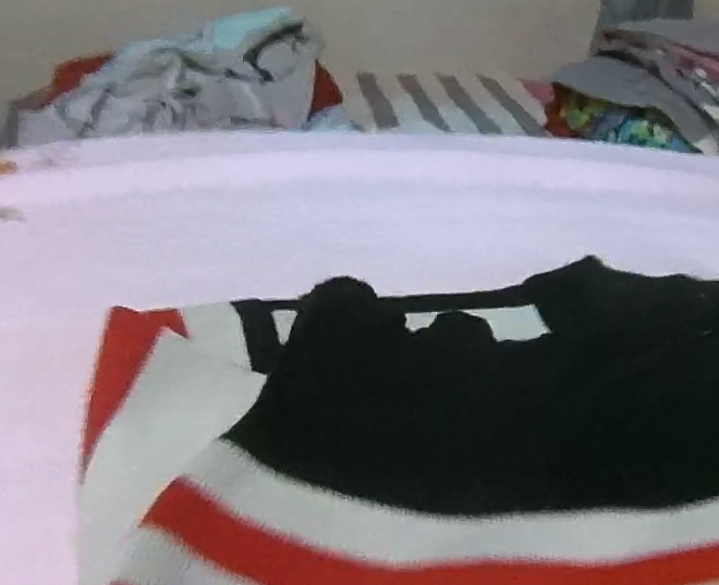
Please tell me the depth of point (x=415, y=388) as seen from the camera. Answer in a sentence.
From the lens, point (x=415, y=388) is about 9.2 inches away.
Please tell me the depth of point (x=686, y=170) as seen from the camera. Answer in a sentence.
From the lens, point (x=686, y=170) is about 17.9 inches away.
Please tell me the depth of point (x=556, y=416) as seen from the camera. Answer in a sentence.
From the lens, point (x=556, y=416) is about 8.9 inches away.
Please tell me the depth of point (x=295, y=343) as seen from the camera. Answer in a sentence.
From the lens, point (x=295, y=343) is about 9.5 inches away.
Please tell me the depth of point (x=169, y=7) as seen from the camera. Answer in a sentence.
From the lens, point (x=169, y=7) is about 63.9 inches away.
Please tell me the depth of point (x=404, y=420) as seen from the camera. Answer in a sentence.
From the lens, point (x=404, y=420) is about 8.6 inches away.
